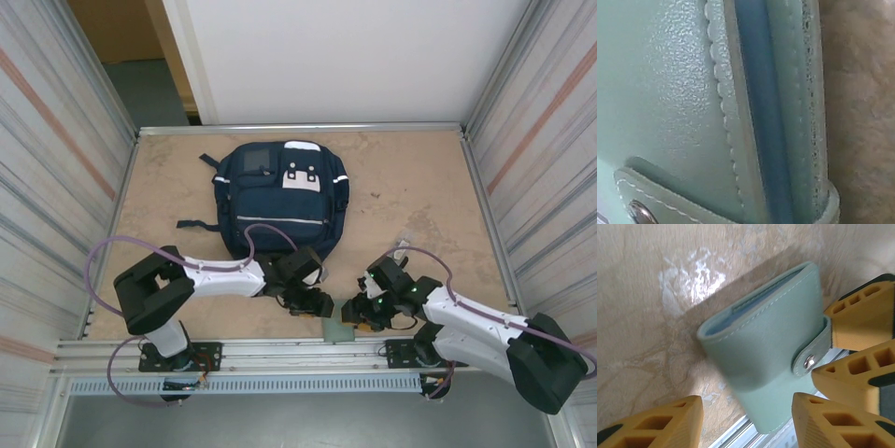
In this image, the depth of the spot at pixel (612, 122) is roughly 9 centimeters.
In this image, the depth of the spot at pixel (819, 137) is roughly 7 centimeters.
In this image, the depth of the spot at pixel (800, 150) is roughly 7 centimeters.
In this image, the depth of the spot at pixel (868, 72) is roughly 7 centimeters.
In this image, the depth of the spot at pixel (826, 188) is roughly 7 centimeters.
